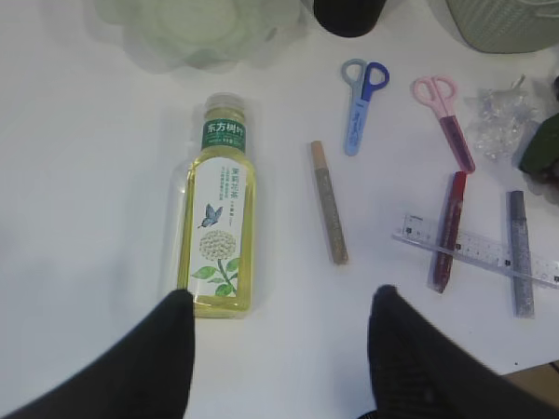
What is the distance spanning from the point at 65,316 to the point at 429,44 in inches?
19.07

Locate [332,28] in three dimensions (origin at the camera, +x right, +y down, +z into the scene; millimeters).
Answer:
(61, -209, 528)

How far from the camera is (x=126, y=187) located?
16.93 inches

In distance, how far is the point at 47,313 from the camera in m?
0.383

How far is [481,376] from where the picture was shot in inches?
3.13

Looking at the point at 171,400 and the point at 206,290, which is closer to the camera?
the point at 171,400

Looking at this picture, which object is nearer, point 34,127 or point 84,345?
point 84,345

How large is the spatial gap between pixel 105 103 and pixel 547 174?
455mm

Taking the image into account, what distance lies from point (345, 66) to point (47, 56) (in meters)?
0.314

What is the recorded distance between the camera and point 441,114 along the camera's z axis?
0.506 m

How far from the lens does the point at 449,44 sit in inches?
21.66

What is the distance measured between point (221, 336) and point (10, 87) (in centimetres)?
31.8

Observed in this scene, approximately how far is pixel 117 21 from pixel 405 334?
1.463 feet

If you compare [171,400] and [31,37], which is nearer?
[171,400]

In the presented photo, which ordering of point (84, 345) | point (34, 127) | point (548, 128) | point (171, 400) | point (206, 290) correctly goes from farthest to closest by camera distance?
point (548, 128), point (34, 127), point (84, 345), point (206, 290), point (171, 400)

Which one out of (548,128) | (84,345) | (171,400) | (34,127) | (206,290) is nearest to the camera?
(171,400)

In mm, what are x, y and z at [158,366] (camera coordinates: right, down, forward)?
(-23, 30, 88)

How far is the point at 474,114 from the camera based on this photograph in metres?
0.517

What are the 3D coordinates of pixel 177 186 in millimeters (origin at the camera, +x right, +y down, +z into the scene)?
(-98, -22, 437)

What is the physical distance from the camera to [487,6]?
49.6cm

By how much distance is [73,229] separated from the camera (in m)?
0.409

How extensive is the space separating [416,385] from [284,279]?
33.6cm

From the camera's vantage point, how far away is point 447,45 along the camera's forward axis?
54.9 cm
